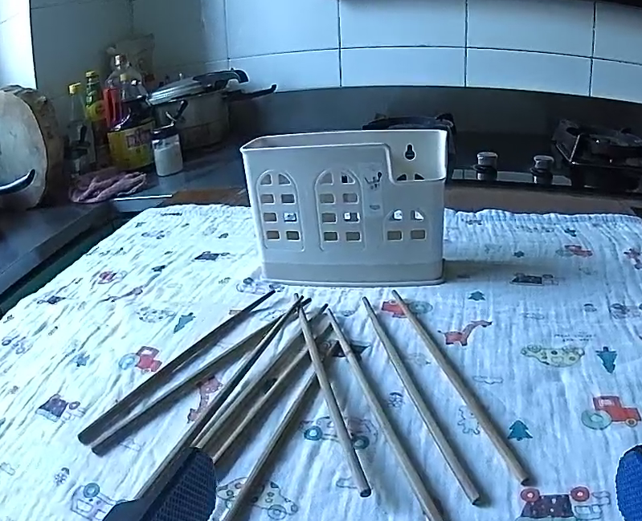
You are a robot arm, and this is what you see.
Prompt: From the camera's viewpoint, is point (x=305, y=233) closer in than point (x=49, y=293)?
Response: yes

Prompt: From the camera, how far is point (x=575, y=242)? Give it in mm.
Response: 545 millimeters

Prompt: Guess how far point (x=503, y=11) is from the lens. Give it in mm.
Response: 1075 millimeters

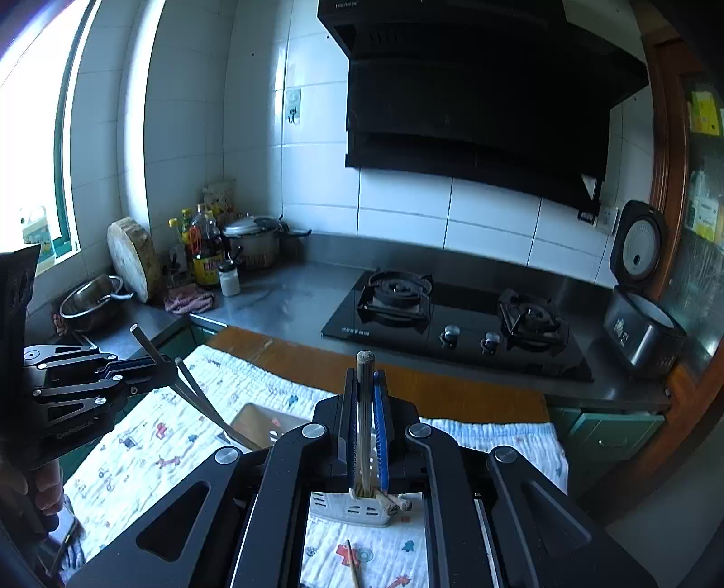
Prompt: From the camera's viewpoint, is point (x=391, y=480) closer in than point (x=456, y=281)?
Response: yes

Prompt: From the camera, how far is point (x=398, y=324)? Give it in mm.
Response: 739 millimeters

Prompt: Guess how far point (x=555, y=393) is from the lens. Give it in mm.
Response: 511 millimeters

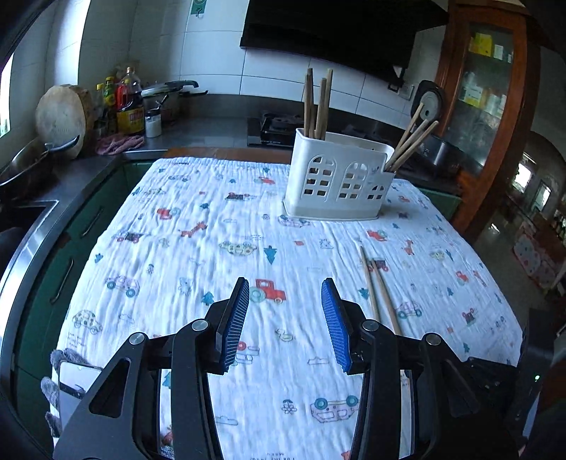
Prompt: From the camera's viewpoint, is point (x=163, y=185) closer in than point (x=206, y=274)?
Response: no

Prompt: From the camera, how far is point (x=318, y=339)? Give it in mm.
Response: 213 millimeters

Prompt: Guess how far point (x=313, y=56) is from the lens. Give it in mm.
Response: 816 millimeters

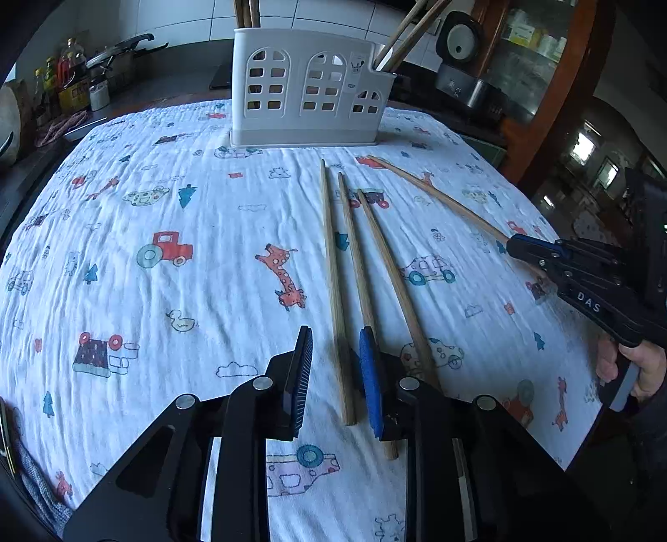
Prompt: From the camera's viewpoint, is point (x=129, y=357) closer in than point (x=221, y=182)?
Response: yes

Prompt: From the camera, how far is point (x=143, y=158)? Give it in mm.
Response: 220 millimeters

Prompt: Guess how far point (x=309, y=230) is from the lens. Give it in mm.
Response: 191 millimeters

